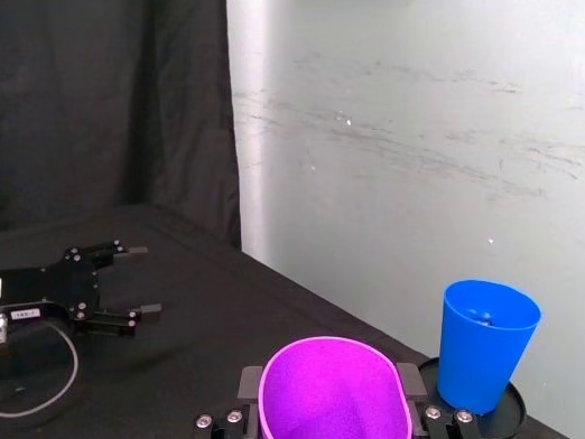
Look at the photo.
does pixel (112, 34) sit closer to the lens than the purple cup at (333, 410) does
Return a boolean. False
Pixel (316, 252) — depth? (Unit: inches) 41.4 inches
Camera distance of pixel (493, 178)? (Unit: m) 0.704 meters
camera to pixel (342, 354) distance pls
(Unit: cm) 16.1 centimeters
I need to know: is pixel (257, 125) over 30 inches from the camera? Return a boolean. True
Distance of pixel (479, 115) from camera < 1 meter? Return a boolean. True
